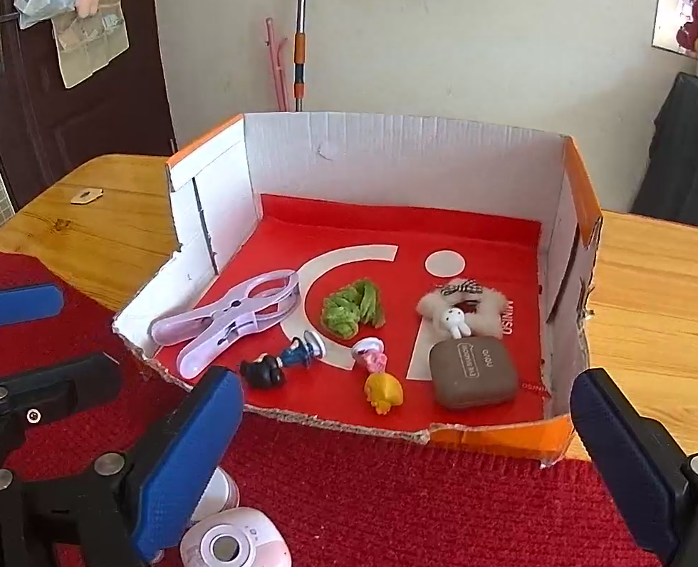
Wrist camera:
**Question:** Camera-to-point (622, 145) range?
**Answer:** 1105mm

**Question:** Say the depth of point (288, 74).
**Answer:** 1343mm

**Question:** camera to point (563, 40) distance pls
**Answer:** 988mm

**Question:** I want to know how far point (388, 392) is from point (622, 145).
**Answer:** 1279mm

